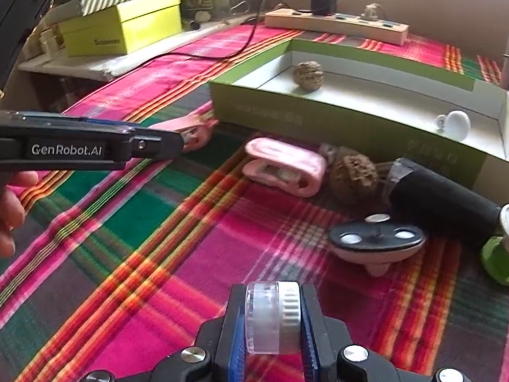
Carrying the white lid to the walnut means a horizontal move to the right in the frame.
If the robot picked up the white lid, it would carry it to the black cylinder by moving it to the right in the frame.
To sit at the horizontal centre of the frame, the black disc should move left.
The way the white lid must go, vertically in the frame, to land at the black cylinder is up.
